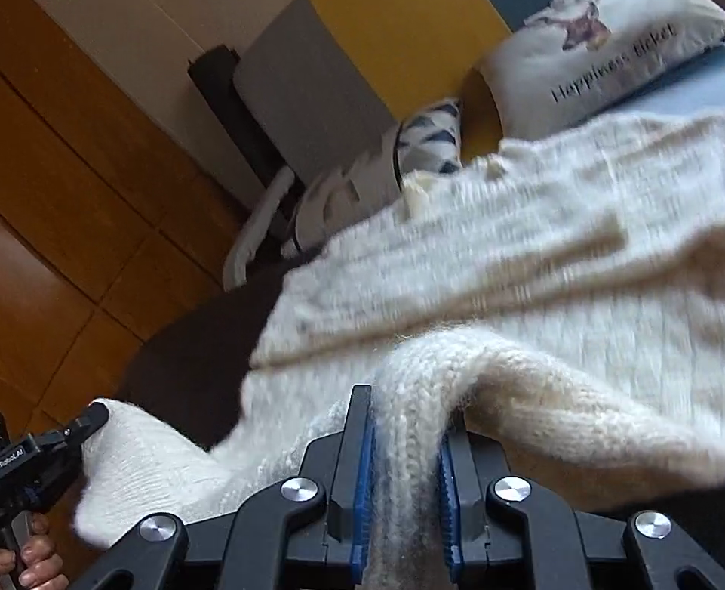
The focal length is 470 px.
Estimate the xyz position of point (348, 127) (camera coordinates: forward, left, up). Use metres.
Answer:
(1.220, 0.042, 0.459)

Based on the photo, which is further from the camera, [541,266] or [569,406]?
[541,266]

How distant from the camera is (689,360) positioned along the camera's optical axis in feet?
0.640

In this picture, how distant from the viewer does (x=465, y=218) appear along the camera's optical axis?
395mm

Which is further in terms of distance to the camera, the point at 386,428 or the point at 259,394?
the point at 259,394

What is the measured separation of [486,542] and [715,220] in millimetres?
234

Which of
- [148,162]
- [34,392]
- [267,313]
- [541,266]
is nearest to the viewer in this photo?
[541,266]

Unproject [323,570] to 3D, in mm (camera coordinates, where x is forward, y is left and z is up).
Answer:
(67, 7, -45)

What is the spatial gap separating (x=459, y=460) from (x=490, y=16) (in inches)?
43.22

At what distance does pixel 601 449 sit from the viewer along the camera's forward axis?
0.102 meters

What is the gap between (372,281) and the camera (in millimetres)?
433

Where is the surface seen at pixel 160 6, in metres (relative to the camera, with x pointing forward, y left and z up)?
(1.301, 0.739, 1.004)

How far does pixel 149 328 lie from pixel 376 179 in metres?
0.924

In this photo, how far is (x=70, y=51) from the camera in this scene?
1.399 m

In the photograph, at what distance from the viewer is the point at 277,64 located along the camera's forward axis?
1172 millimetres

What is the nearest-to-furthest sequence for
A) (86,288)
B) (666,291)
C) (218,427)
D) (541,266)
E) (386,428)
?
(386,428) → (666,291) → (541,266) → (218,427) → (86,288)

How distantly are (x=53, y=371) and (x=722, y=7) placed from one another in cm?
179.7

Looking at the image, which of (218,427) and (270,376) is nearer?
(270,376)

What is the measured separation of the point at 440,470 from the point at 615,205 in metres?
0.262

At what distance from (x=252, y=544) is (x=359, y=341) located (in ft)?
1.142

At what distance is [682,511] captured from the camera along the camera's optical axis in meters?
0.153

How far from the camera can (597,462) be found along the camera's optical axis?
10.4 cm

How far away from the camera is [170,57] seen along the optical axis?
4.753 feet
